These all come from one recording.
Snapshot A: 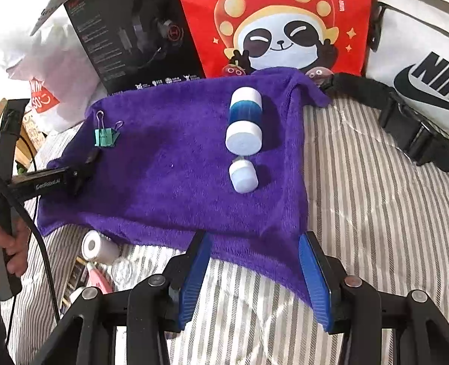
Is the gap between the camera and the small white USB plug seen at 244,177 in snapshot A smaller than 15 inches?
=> Yes
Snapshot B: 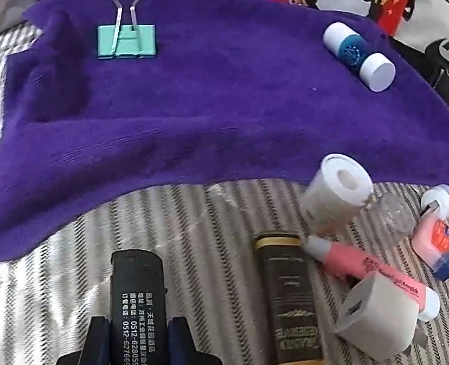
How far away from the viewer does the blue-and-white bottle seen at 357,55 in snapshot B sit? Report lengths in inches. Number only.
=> 11.2
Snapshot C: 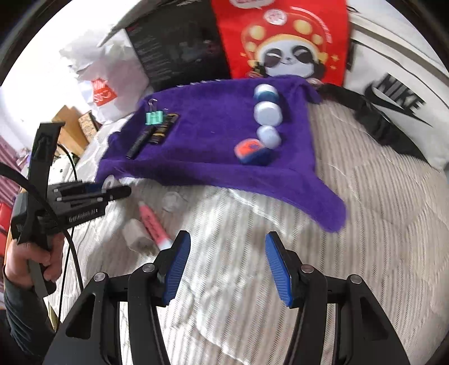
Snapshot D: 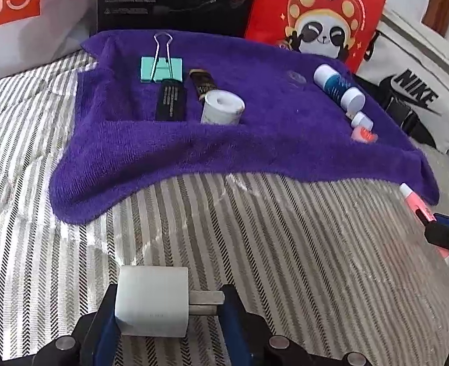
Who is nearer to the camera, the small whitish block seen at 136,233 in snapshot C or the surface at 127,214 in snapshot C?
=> small whitish block seen at 136,233 in snapshot C
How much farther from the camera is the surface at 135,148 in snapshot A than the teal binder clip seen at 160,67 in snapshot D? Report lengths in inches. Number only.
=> 1.8
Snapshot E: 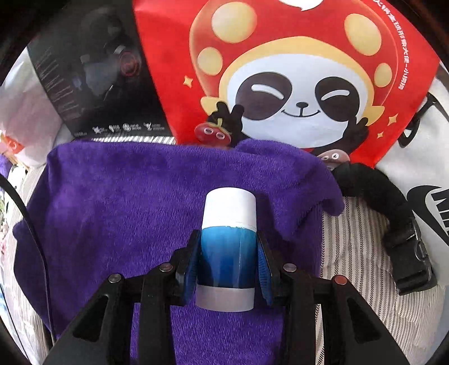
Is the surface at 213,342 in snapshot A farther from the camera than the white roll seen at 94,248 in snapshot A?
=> No
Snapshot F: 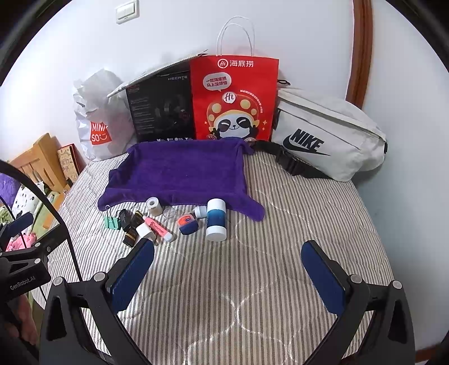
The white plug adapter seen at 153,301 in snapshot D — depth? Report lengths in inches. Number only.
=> 3.5
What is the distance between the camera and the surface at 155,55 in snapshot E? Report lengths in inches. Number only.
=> 3.5
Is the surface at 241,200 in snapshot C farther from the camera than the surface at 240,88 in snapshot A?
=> No
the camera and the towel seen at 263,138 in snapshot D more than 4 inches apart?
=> Yes
